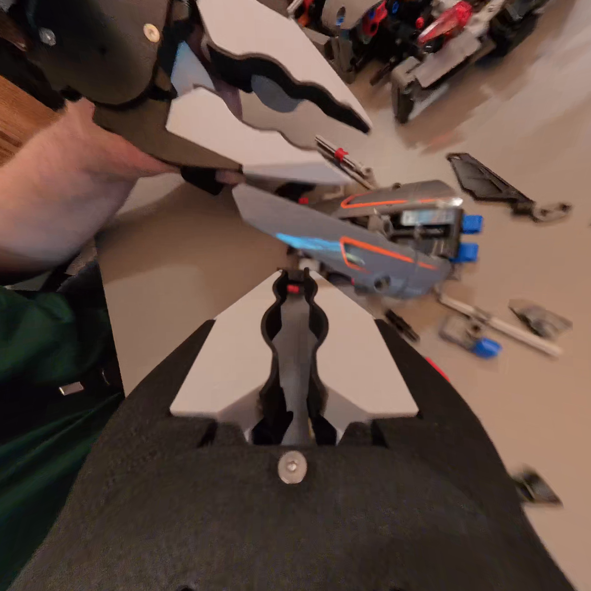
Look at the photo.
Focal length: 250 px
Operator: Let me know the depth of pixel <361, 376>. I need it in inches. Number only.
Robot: 2.9
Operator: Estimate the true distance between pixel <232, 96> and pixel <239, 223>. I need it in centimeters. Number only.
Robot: 8.8
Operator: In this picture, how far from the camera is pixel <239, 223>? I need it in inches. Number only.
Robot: 8.6
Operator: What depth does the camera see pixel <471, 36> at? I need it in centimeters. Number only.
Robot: 13.5
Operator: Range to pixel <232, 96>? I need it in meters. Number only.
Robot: 0.164
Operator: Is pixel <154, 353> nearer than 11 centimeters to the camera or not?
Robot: no
